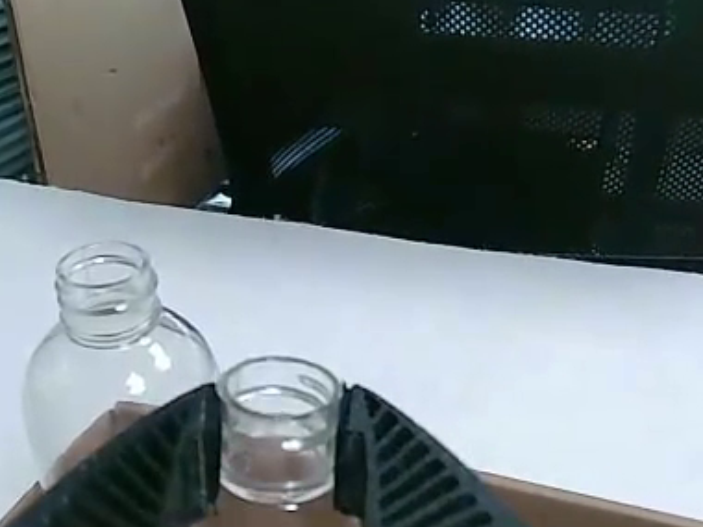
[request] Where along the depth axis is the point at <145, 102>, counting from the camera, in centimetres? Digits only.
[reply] 182.4
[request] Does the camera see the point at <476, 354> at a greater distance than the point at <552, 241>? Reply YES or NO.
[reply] NO
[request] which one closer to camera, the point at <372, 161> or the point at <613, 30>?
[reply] point at <613, 30>
